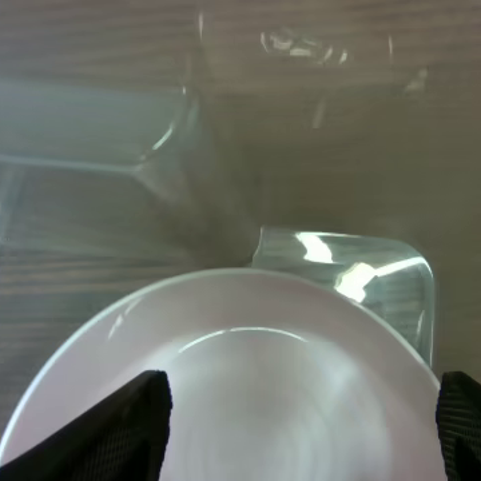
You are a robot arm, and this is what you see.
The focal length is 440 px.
The Euclidean distance from the gripper fingertips to the plate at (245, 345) is 51mm.
